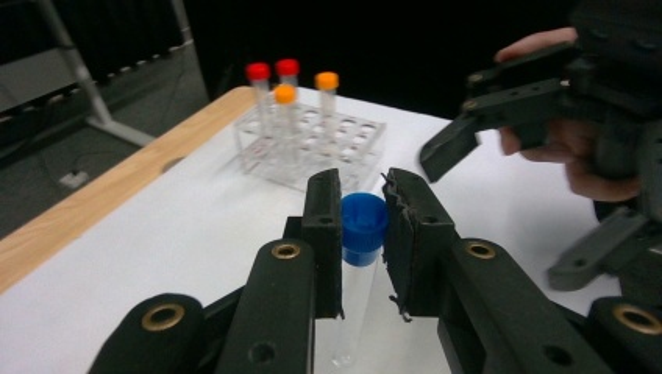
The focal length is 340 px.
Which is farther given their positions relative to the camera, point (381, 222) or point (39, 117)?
point (39, 117)

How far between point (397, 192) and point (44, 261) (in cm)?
41.8

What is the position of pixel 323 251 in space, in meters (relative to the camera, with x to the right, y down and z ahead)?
(-0.001, 0.015, 0.078)

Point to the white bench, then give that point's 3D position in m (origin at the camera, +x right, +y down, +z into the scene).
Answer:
(195,226), at (-0.143, 0.043, 0.362)

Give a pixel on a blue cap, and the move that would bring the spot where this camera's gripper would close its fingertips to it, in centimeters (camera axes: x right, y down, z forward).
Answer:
[363, 226], offset (-0.2, 0.4, -2.2)

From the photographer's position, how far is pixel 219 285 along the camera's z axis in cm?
30.8

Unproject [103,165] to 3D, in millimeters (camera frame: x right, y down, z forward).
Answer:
(-952, -89, 1416)

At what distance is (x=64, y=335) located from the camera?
0.27m

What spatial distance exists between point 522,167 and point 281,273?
453mm

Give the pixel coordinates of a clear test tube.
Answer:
(356, 299)

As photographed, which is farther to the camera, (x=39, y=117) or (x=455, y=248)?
(x=39, y=117)

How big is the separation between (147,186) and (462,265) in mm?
424

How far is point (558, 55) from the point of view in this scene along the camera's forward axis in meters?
0.19

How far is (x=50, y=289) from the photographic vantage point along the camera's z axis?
30.5 cm

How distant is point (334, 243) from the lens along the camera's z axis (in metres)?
0.08

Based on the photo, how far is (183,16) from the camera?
239.7 centimetres

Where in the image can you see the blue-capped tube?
(359, 264)

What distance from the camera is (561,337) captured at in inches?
1.99

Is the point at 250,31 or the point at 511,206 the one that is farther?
the point at 250,31

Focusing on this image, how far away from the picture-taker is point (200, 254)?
33.4 cm

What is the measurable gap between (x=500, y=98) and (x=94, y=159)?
66.31 inches
